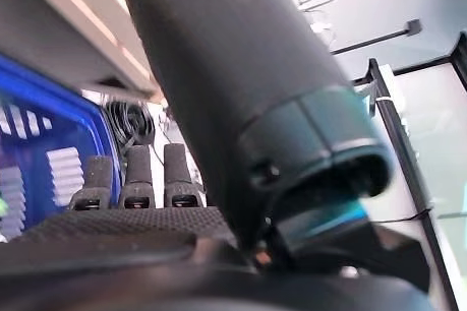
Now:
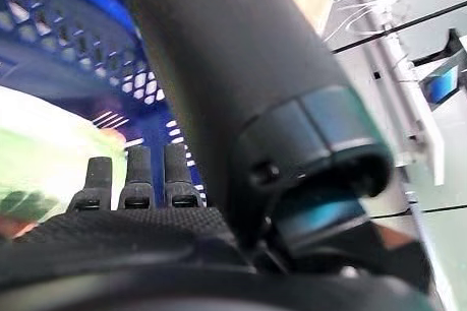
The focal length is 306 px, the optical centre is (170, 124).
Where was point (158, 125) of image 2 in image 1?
[30, 166]
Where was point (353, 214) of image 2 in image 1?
on the gripper
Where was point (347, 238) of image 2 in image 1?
on the gripper
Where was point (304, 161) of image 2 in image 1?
on the gripper
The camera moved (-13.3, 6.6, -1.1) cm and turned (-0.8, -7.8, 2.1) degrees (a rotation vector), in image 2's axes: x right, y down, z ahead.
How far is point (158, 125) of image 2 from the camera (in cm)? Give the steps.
In image 1: (30, 166)
Lens distortion: small
Without the rotation = (30, 166) rotated by (0.8, 7.8, -2.1) degrees = (79, 164)
Parallax in x = 79 - 158 = -79 px
Pixels from centre = 79 - 170 = -91 px
Depth = (focal length · move right - pixels from centre · move ahead) / parallax = (306 · (-13.3) - (-91) · (-1.1)) / (-79) = (-4069.8 - 100.1) / (-79) = -4169.9 / (-79) = 52.8 cm
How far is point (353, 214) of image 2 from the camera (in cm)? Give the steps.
In image 1: it moves with the camera, so can't triangulate
Depth by eye ≈ 5.8 cm
